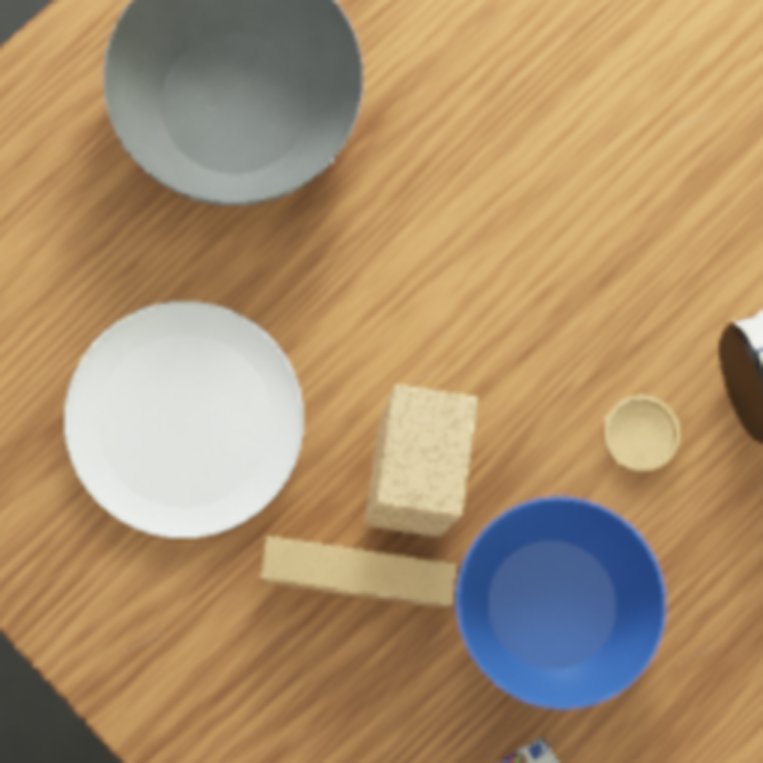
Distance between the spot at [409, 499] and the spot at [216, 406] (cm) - 20 centimetres
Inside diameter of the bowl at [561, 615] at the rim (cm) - 13 centimetres
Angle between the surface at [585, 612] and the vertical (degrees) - 90 deg
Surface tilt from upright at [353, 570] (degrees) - 90 deg
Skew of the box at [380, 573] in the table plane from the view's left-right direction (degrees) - 8 deg
